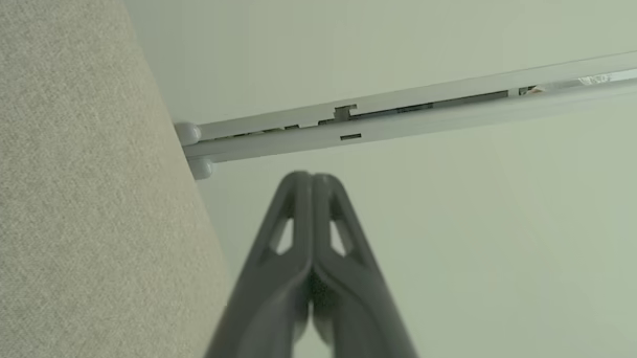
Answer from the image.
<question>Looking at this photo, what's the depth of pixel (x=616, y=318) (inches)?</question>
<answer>39.0 in</answer>
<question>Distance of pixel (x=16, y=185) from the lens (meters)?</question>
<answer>0.224 m</answer>
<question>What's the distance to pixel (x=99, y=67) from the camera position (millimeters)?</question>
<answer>309 mm</answer>
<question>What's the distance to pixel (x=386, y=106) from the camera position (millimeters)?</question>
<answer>799 mm</answer>
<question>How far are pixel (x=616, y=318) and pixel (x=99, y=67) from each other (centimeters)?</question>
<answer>103.3 cm</answer>
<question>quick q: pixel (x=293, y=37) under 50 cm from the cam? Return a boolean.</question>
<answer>false</answer>
